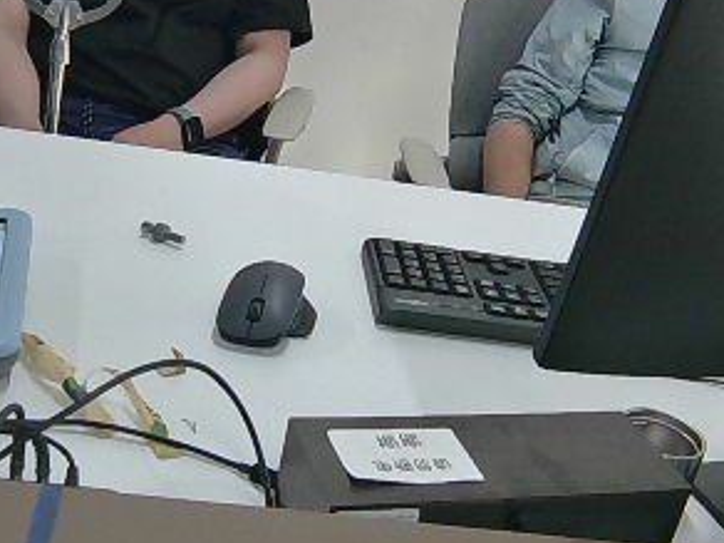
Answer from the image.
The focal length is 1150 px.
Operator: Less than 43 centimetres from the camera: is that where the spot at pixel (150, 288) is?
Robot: no
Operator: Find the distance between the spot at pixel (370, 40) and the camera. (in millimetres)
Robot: 2421 millimetres
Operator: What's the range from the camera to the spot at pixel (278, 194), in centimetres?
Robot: 111.8 centimetres
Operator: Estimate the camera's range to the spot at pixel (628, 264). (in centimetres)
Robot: 60.8 centimetres
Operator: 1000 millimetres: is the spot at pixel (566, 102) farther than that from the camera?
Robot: yes
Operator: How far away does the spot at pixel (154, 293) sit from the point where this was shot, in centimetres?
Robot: 89.5 centimetres
